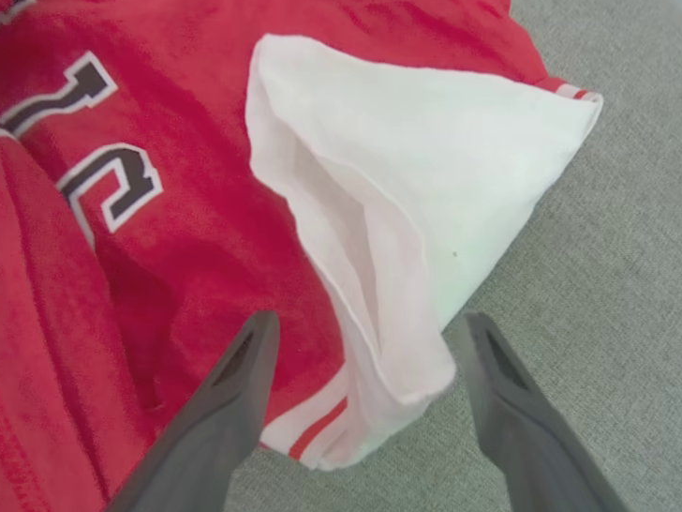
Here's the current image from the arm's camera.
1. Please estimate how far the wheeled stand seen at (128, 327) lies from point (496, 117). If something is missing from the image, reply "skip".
skip
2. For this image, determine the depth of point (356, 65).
0.141 m, roughly.
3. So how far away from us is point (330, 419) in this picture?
Around 0.130 m.
